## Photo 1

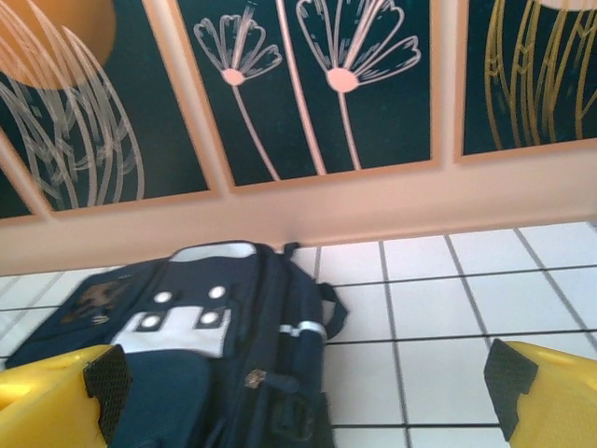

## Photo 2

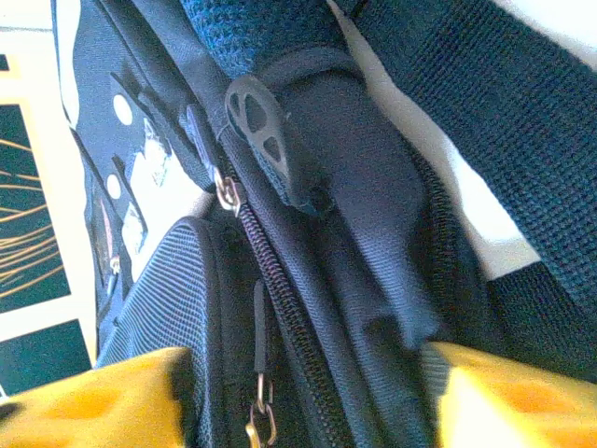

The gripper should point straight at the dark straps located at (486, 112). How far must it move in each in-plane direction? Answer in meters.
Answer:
Right by 0.039 metres, up by 0.059 metres.
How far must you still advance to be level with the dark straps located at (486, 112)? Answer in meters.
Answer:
Approximately 0.015 metres.
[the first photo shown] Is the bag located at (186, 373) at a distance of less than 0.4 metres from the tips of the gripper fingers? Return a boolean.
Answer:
True
